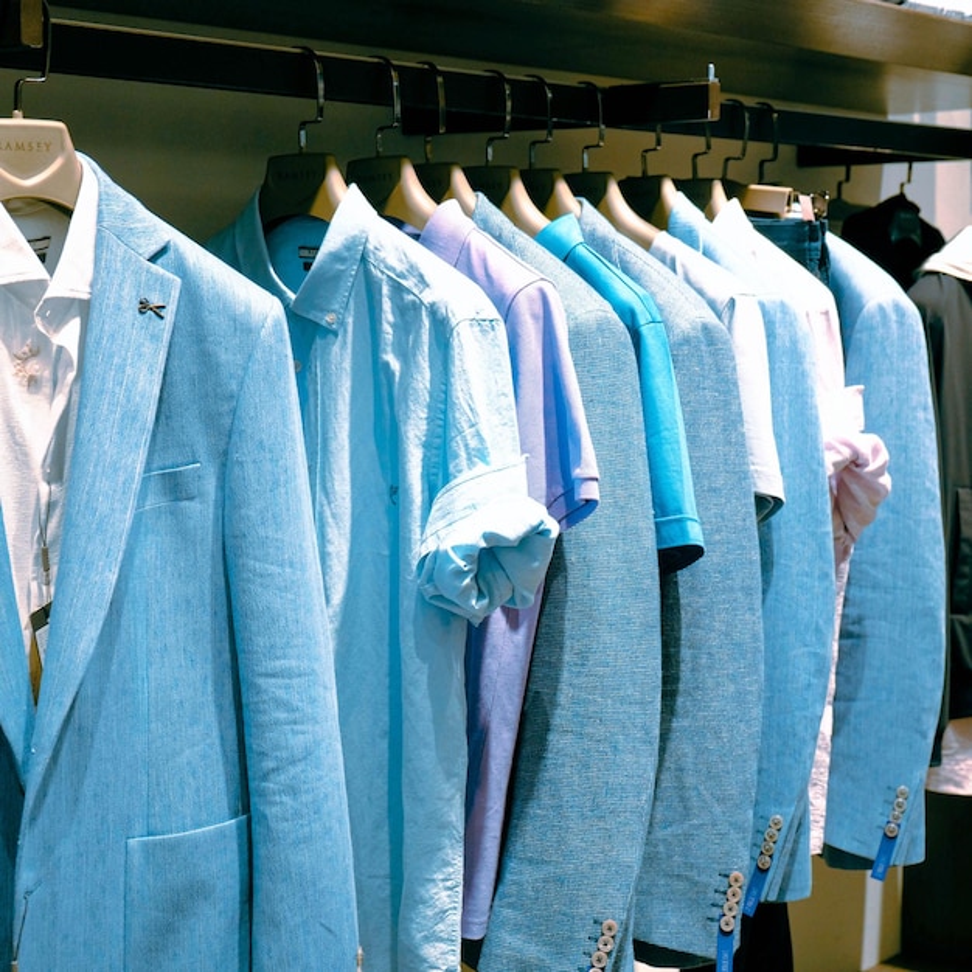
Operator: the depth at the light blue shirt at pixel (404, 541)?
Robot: That's 1.99 m.
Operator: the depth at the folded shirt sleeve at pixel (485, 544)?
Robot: That's 1.90 m.
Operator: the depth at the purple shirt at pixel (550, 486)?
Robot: That's 2.03 m.
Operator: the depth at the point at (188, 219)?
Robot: That's 2.33 m.
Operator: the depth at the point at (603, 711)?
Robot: That's 2.07 m.
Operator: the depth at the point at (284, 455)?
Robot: That's 1.85 m.
